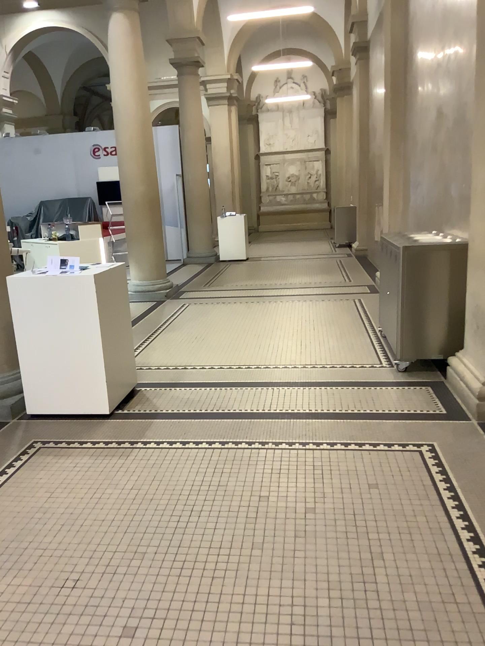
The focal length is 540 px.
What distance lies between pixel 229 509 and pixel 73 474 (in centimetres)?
95

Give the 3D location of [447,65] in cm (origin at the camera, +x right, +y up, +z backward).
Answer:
(168, 205, -439)

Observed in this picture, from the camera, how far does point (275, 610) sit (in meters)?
1.92

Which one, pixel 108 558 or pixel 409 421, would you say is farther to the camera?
pixel 409 421

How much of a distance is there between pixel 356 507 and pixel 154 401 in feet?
6.15

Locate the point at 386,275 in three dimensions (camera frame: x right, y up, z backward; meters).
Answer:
(1.15, 0.32, -4.27)

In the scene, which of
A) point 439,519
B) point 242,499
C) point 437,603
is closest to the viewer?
point 437,603

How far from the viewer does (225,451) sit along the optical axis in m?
3.13

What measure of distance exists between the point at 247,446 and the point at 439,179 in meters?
3.13

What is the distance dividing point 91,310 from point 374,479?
6.67ft

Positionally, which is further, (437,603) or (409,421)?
(409,421)

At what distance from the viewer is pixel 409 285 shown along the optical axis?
407 centimetres

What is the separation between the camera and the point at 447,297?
13.3 ft

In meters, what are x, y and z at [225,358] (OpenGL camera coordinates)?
(-0.15, -0.38, -4.80)

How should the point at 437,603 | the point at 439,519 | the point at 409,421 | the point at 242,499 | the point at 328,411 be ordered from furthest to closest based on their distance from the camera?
the point at 328,411 → the point at 409,421 → the point at 242,499 → the point at 439,519 → the point at 437,603

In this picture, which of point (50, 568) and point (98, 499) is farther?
point (98, 499)

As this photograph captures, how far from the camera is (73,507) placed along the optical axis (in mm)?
2611

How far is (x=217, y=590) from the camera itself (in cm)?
202

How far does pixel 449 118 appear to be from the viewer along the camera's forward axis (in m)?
4.52

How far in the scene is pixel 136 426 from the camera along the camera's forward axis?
3527 mm

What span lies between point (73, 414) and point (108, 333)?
0.61 meters

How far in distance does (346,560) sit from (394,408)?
63.3 inches

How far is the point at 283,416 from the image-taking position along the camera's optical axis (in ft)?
11.7
